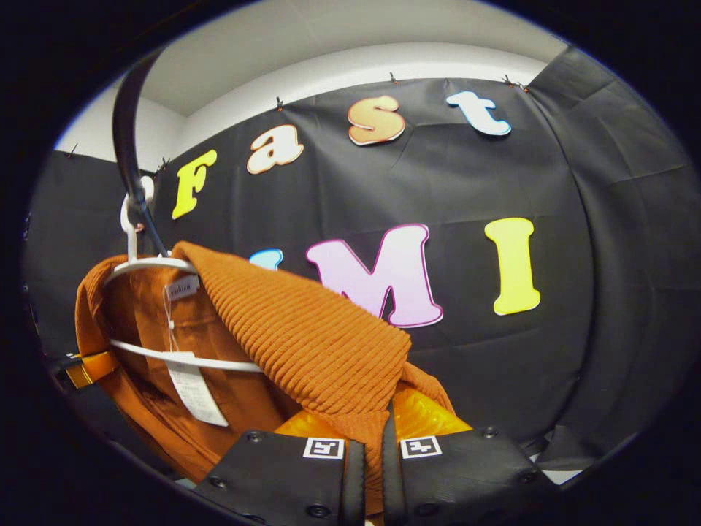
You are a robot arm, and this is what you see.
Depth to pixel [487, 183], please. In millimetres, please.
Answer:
543
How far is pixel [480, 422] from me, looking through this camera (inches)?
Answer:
19.4
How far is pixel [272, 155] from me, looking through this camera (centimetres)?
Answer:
72.7
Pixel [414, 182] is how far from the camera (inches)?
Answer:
23.7
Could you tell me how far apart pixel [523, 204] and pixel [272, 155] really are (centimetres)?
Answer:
84.5
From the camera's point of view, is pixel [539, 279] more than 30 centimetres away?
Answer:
Yes.
